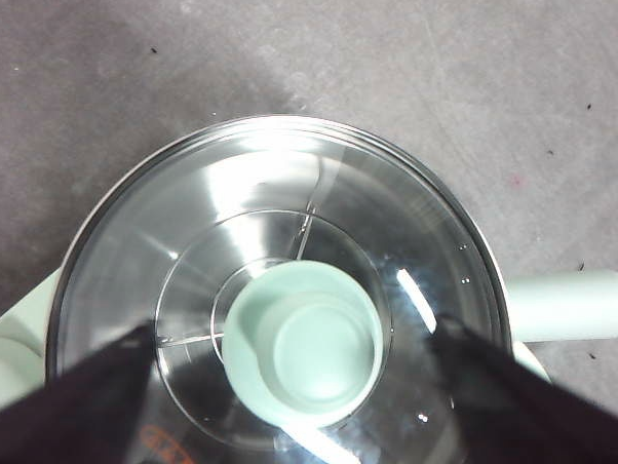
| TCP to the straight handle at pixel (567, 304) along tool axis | 7.2 centimeters |
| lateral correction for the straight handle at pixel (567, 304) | Right |
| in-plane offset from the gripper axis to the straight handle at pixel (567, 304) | Right: 11.6 centimeters and down: 3.5 centimeters |
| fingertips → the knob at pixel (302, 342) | 0.6 centimeters |
